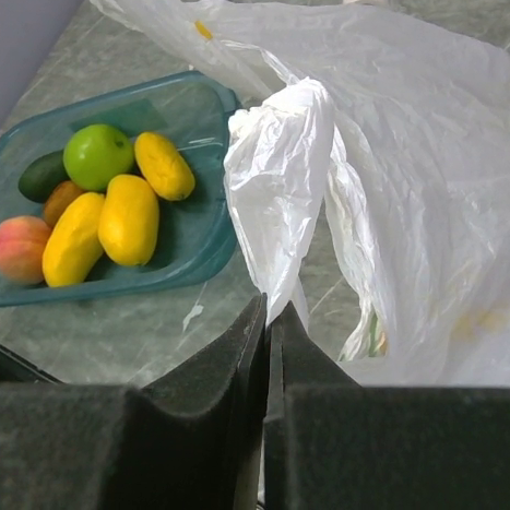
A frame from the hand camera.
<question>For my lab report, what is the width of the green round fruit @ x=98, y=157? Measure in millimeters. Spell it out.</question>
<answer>eighty-two millimetres</answer>
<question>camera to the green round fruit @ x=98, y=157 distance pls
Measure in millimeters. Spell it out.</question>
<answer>five hundred fifty-two millimetres</answer>
